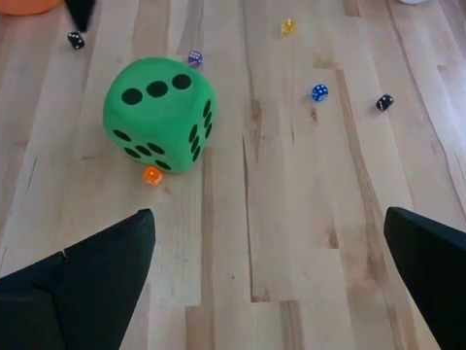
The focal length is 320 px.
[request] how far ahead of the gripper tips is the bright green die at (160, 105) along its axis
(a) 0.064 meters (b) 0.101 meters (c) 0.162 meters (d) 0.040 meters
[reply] c
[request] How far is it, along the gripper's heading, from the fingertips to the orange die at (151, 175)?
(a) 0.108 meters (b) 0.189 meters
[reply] b
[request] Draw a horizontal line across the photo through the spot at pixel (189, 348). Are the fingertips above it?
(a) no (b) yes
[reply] b
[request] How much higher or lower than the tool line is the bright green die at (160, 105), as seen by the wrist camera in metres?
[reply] Up: 0.018 meters.
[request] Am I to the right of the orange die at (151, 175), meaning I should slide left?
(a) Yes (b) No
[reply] a
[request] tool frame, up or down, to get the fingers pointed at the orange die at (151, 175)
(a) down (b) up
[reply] a
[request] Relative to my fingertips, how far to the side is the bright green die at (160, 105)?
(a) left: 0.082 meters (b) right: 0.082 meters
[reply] a
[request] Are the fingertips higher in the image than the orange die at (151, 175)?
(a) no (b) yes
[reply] a
